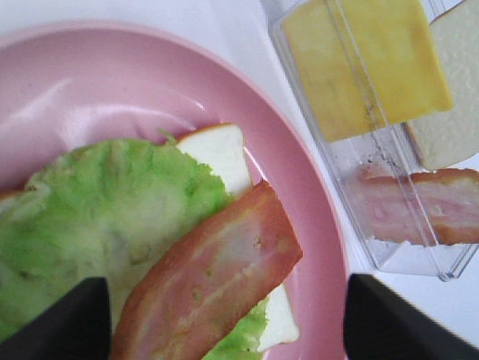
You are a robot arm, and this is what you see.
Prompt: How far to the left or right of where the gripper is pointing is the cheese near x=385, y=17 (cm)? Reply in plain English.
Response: I need to move sideways to line up with the cheese near x=385, y=17, and the move is 8.1 centimetres right.

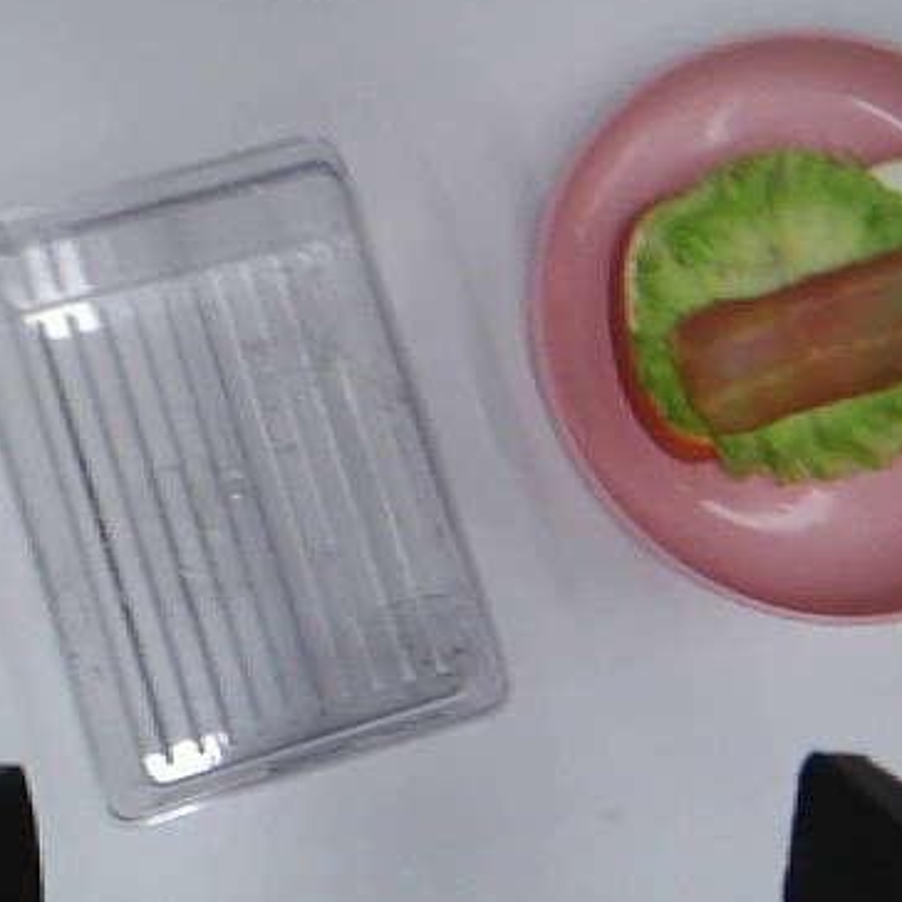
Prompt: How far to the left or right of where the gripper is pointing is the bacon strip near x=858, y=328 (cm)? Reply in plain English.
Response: I need to move sideways to line up with the bacon strip near x=858, y=328, and the move is 16.0 centimetres right.

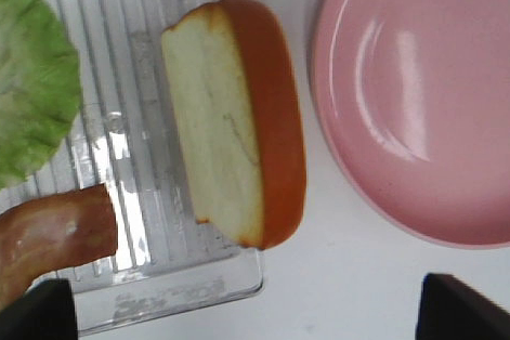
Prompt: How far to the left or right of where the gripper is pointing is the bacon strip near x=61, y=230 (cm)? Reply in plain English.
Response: I need to move sideways to line up with the bacon strip near x=61, y=230, and the move is 10.3 centimetres left.

